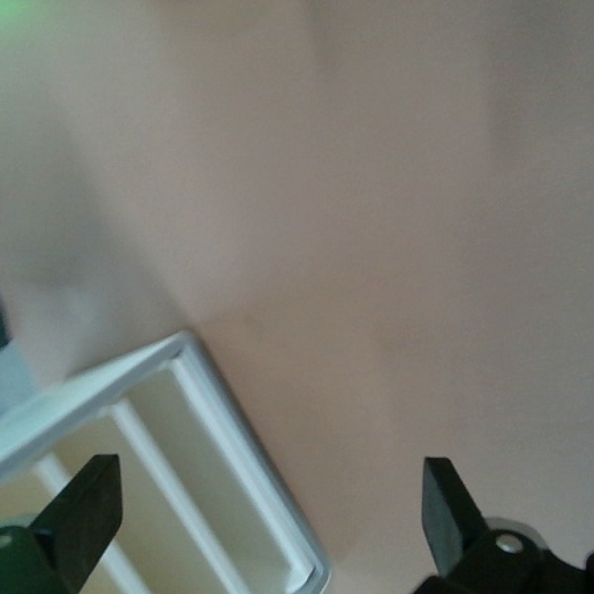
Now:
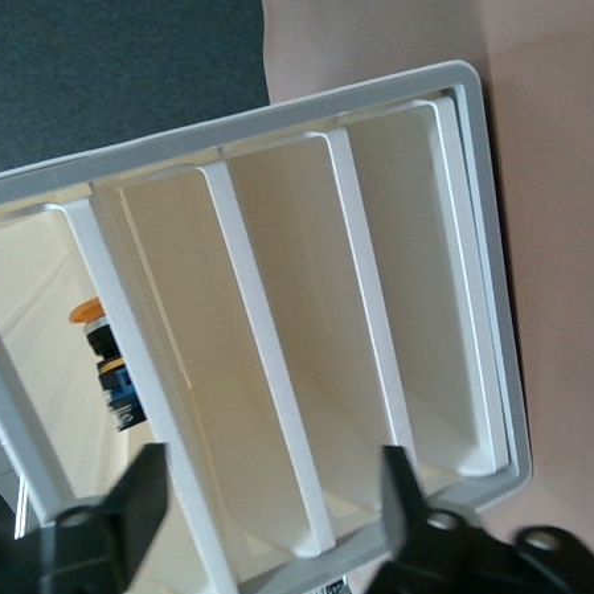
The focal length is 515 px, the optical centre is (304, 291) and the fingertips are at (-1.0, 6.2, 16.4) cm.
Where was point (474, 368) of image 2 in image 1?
[269, 516]
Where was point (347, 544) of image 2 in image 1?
out of view
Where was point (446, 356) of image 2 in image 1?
[249, 517]
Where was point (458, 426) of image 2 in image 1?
[276, 561]
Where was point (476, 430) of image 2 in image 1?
[287, 557]
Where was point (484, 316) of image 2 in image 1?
[261, 480]
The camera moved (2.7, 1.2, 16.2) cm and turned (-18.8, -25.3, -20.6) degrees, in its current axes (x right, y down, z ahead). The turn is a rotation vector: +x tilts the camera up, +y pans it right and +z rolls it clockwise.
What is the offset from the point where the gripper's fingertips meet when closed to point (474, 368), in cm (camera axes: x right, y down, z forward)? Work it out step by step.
Same point in image 1: (269, 516)
Lens distortion: small, but the point shifts too little to triangulate reliably
Depth by eye ≈ 34.3 cm
Right of the camera = (x - centre x) × depth / focal length = (474 - 304) × 34.3 / 515 = 11.3 cm
Down from the camera = (y - centre y) × depth / focal length = (368 - 291) × 34.3 / 515 = 5.1 cm
Offset = (right, down, depth) - fingertips = (11.3, 5.1, 34.3) - (-1.0, 6.2, 16.4) = (12.3, -1.1, 17.9) cm
Between the fingers? no
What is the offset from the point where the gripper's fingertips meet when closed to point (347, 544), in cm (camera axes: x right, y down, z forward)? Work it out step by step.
Same point in image 1: out of view, so can't triangulate
Depth by eye ≈ 33.0 cm
Right of the camera ≈ 2.8 cm
Down from the camera ≈ 16.4 cm
Offset = (right, down, depth) - fingertips = (2.8, 16.4, 33.0) - (-1.0, 6.2, 16.4) = (3.8, 10.2, 16.6) cm
Between the fingers? no
